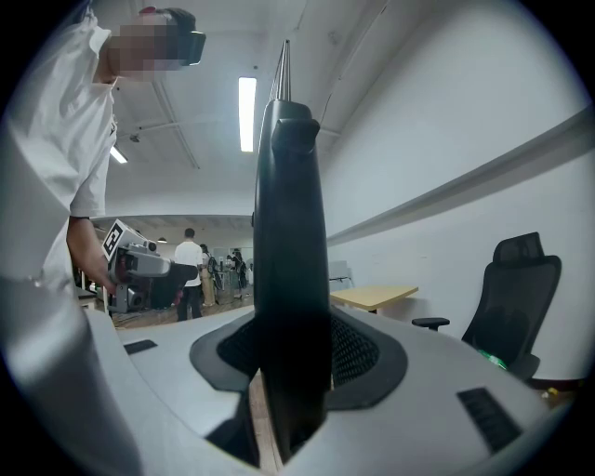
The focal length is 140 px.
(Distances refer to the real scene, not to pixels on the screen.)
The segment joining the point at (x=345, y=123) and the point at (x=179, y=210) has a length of 13 feet.
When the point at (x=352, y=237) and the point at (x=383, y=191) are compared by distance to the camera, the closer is the point at (x=383, y=191).
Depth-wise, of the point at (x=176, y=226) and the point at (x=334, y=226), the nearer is the point at (x=334, y=226).
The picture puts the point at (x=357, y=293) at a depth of 4 feet.
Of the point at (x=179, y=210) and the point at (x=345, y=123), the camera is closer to the point at (x=345, y=123).
